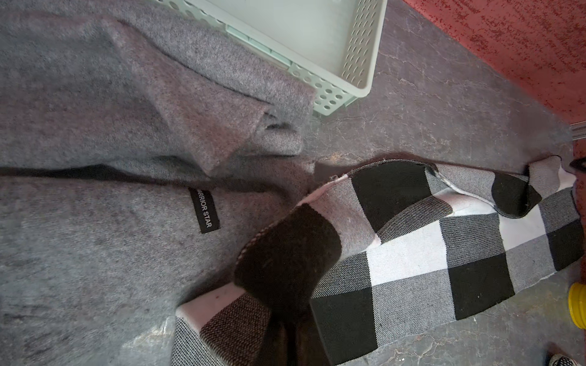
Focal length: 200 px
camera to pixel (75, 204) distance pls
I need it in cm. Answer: 15.7 cm, roughly.
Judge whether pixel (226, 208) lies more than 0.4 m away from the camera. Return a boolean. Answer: false
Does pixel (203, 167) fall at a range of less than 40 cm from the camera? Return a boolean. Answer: true
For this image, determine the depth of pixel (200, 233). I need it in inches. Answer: I'd say 7.6 in.
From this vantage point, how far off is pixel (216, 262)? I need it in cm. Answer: It's roughly 20.2 cm from the lens.
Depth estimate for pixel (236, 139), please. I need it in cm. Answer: Estimated at 18.3 cm.
